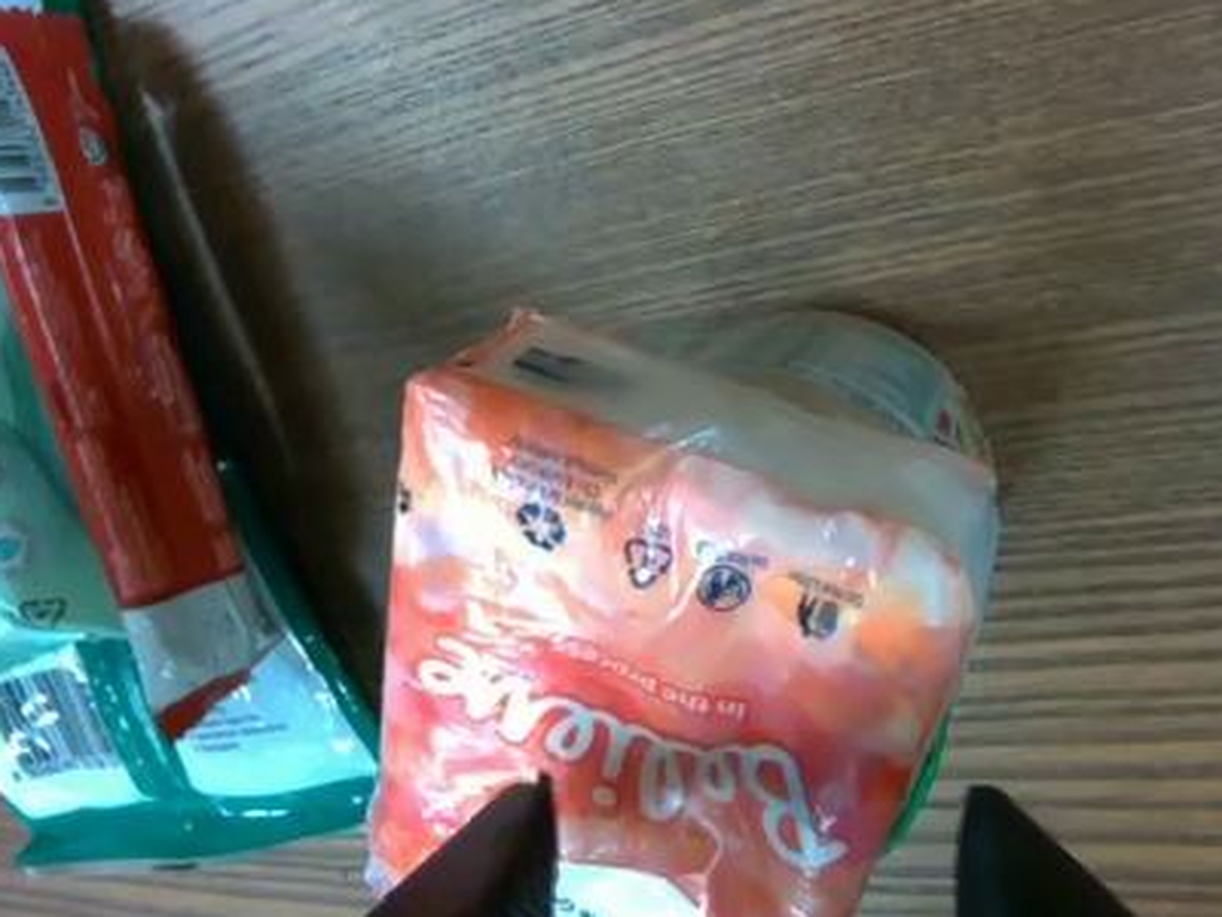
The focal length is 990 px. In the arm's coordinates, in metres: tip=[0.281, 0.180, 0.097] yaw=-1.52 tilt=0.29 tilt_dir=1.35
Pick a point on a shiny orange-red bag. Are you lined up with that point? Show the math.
Shiny orange-red bag: pixel (673, 655)
Going straight down, the gripper lands at: (752, 832)
Offset right in the image ≈ -0.006 m
Offset up in the image ≈ 0.021 m
Image right, in the arm's axes = (cos(yaw), sin(yaw)) = (cos(-1.52), sin(-1.52)) = (0.051, -0.999)
Image up, in the arm's axes = (-sin(yaw), cos(yaw)) = (0.999, 0.051)
Move = offset right · image right + offset up · image up = -0.006 · (0.051, -0.999) + 0.021 · (0.999, 0.051) = (0.021, 0.007) m
New position = tip + move = (0.281, 0.180) + (0.021, 0.007) = (0.302, 0.187) m
Distance to move = √(0.021² + 0.007²) = 0.022 m
Lined up (within 0.02 m)? 0.022 ≥ 0.02, so no
